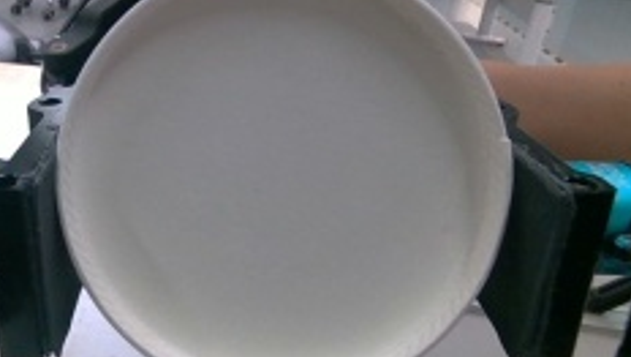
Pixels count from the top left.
I'm trying to figure out if point 539,83 or point 213,61 is closer to the camera. Which? Answer in a sentence.
Checking point 539,83 against point 213,61, the one with less depth is point 213,61.

Find the depth of point 224,295. I need it in mm. Answer in a sentence.
Point 224,295 lies at roughly 78 mm from the camera.

distance from camera to point 406,301, in mm? Answer in a sentence.
The picture puts point 406,301 at a depth of 83 mm.

How far into the scene is point 227,110, counting from the camera, in mm? Answer in a sentence.
The z-distance from the camera to point 227,110 is 76 mm.

depth from camera for point 257,314
I need it in mm. Answer in a sentence.
The picture puts point 257,314 at a depth of 79 mm.

Compute the depth of point 444,164 in camera coordinates. I need it in mm. Answer in a sentence.
The range from the camera to point 444,164 is 81 mm.

Could you work out the distance between point 257,314 and point 406,301, in mm? Tell me briefly.
Straight-line distance, point 257,314 to point 406,301: 20 mm.

